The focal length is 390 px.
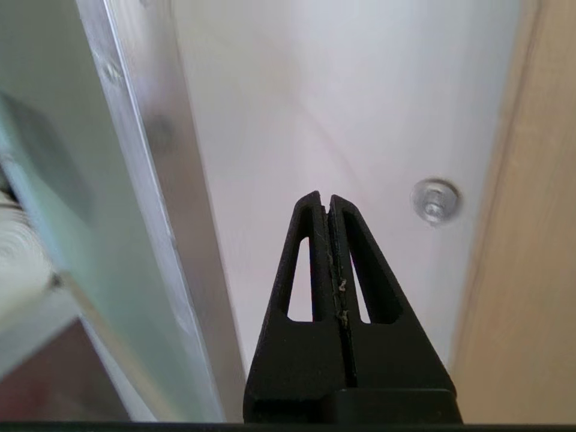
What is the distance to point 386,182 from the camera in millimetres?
440

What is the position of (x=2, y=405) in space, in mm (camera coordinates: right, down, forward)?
(-495, 329, 677)

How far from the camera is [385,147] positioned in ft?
1.384

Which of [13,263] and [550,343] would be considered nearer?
[550,343]

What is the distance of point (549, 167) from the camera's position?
22.2 centimetres

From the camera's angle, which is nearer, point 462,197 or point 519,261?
point 519,261

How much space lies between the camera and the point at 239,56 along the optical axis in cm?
45.1

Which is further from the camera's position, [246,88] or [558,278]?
[246,88]

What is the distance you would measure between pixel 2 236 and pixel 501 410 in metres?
0.741

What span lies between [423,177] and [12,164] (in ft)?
1.935

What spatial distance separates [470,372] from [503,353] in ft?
0.130

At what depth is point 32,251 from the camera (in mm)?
687

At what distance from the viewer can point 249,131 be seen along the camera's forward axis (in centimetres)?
49.6

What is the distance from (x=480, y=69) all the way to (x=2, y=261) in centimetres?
74.7

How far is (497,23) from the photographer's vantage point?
0.323 m

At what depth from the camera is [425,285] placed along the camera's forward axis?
1.579ft

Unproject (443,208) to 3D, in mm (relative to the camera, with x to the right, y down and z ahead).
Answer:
(169, -8, 420)
